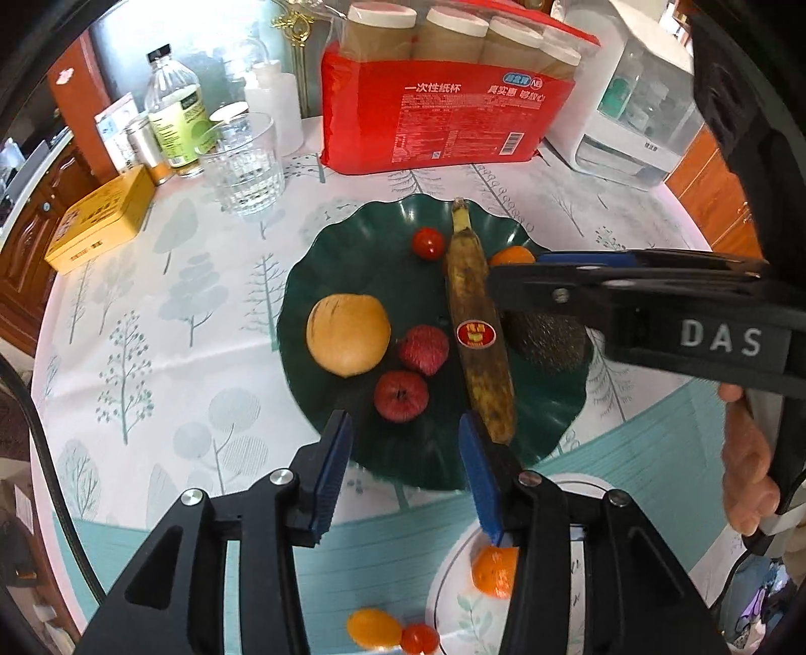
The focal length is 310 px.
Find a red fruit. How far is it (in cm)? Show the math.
Pixel: (401, 392)
Edge pixels: (374, 397), (428, 397)
Size in pixels = 428 - 374 = 54 px
Real size: about 3.4 cm
Depth = focal length * real size / size in pixels = 310 * 3.4 / 54 = 19.5 cm
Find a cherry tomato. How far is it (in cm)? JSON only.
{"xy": [426, 244], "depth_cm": 24.7}
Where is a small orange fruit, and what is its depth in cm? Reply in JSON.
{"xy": [493, 567], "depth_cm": 15.2}
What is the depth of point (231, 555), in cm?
16.0
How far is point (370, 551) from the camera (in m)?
0.176
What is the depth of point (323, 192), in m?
0.295
